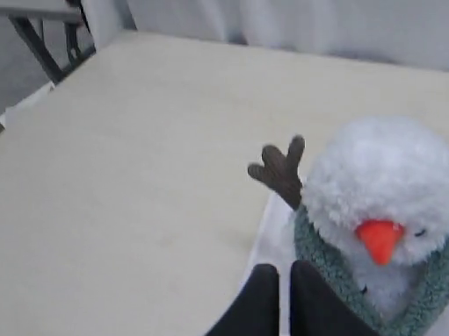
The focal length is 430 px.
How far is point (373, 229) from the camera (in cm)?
27.7
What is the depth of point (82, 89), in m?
0.76
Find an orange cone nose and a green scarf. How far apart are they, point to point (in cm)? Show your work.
Orange cone nose: at (381, 236), depth: about 27.5 cm
Green scarf: at (444, 269), depth: about 30.0 cm
Difference in the image plane: about 5.6 cm
Depth difference = 30.0 - 27.5 = 2.5 cm
Straight-line distance = sqrt(difference in the image plane^2 + depth difference^2) = sqrt(5.6^2 + 2.5^2) = 6.1 cm
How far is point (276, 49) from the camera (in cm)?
74.1
